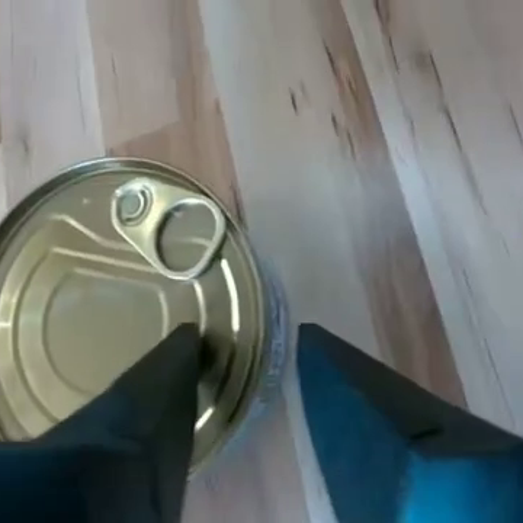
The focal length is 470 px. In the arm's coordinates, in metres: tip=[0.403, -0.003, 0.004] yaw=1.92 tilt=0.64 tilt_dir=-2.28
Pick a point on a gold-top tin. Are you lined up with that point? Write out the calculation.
Gold-top tin: at (112, 314)
Spot straight below the gripper: (254, 347)
Error right in the image ≈ -0.030 m
Error up in the image ≈ 0.008 m
Image right, in the arm's axes = (cos(yaw), sin(yaw)) = (cos(1.92), sin(1.92)) = (-0.342, 0.940)
Image up, in the arm's axes = (-sin(yaw), cos(yaw)) = (-0.940, -0.342)
Move = error right · image right + error up · image up = -0.030 · (-0.342, 0.940) + 0.008 · (-0.940, -0.342) = (0.003, -0.031) m
Target = tip + move = (0.403, -0.003) + (0.003, -0.031) = (0.406, -0.034) m
Length of the move = √(0.003² + (-0.031)²) = 0.031 m
Lined up (within 0.02 m)? 0.031 ≥ 0.02, so no
